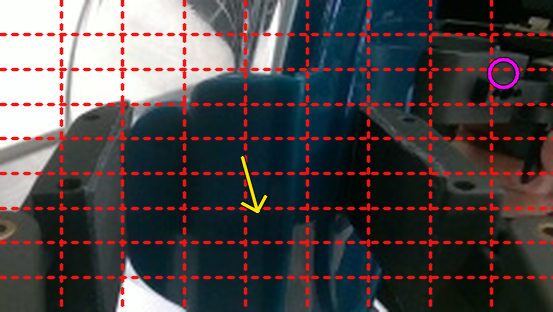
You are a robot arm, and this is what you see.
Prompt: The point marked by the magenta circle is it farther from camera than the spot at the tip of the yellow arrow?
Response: yes

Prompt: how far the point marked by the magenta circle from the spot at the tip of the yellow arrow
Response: 126 mm

